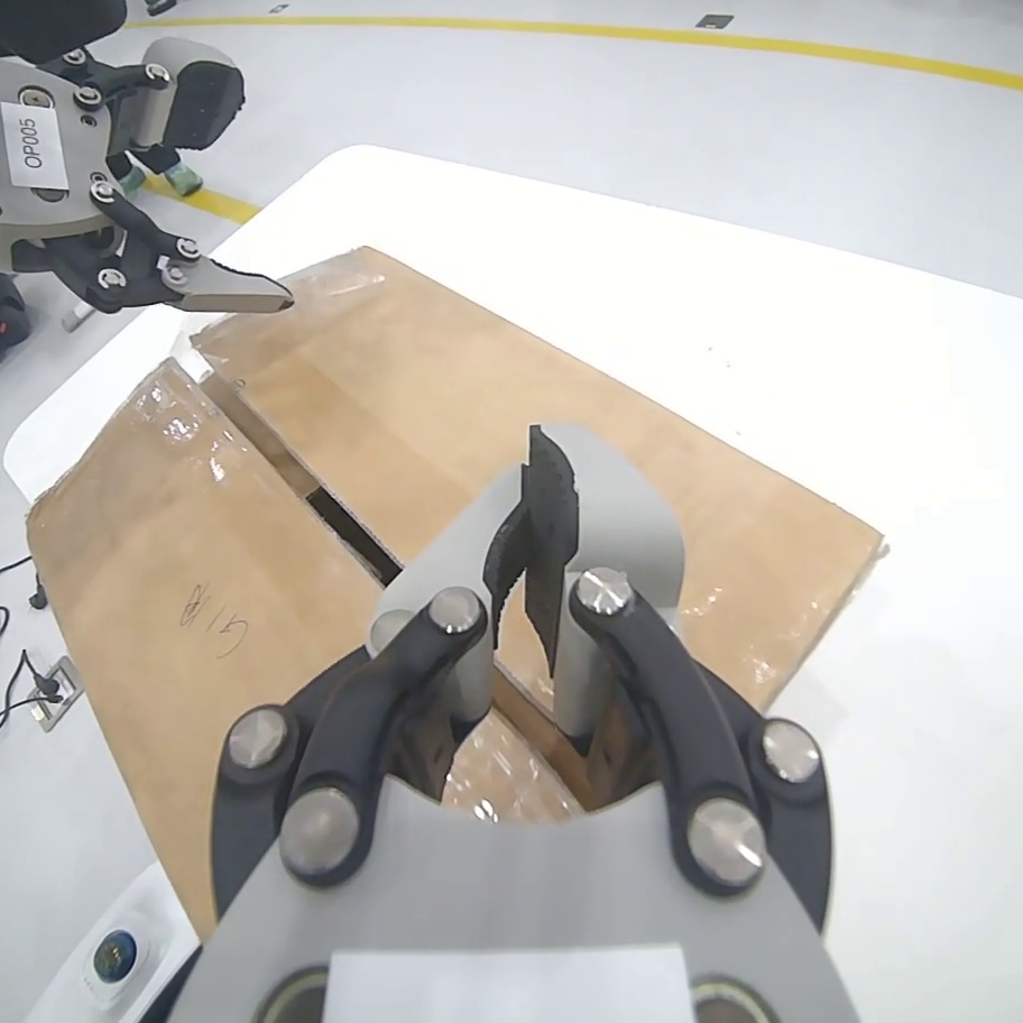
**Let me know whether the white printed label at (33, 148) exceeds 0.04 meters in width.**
no

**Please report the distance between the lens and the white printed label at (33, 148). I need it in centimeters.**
About 18.6 centimeters from the camera.

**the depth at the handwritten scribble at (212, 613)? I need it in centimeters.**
20.6 centimeters.

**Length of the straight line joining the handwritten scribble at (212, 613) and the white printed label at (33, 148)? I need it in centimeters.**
18.8 centimeters

